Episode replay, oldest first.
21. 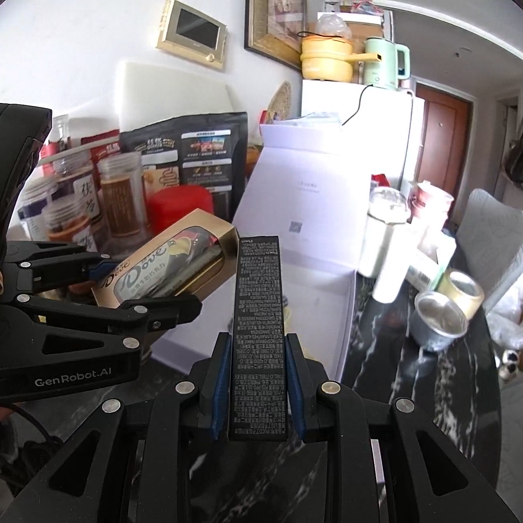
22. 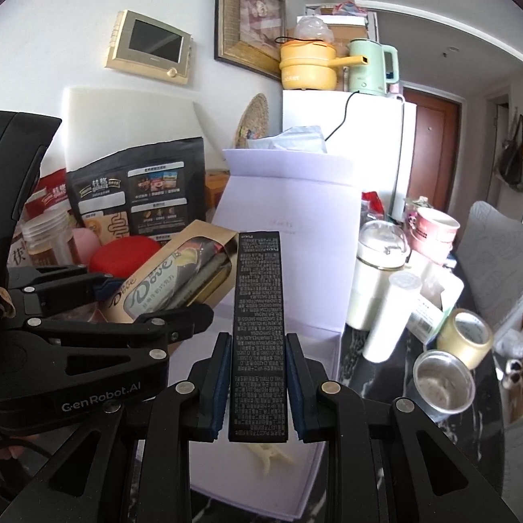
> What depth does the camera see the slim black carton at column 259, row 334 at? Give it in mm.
114 mm
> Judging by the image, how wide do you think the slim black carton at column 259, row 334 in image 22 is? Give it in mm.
25 mm
